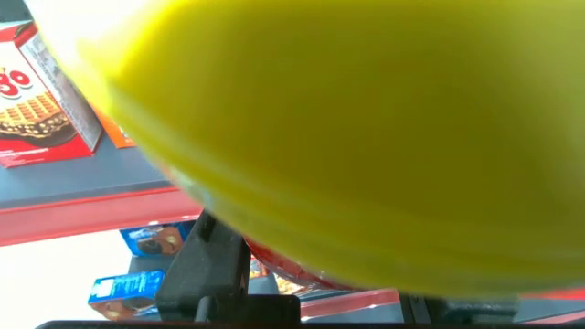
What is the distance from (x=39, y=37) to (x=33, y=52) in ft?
0.061

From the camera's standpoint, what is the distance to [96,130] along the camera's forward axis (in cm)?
33.6

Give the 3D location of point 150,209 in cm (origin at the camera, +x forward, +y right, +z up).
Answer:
(30.0, -14.2, -4.2)

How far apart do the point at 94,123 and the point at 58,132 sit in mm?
36

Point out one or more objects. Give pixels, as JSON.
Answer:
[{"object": "blurred yellow mass", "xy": [347, 128]}]

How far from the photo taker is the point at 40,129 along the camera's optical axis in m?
0.302

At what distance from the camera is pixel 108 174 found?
31.5cm

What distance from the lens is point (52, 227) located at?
0.975ft

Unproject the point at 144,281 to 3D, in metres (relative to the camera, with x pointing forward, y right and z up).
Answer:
(0.558, -0.275, -0.213)

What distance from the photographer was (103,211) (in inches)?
11.66

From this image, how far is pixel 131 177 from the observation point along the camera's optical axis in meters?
0.310

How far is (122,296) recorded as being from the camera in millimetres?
541

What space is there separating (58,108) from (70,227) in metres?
0.118

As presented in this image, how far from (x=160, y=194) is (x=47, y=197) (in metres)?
0.113

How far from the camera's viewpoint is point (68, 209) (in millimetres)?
292
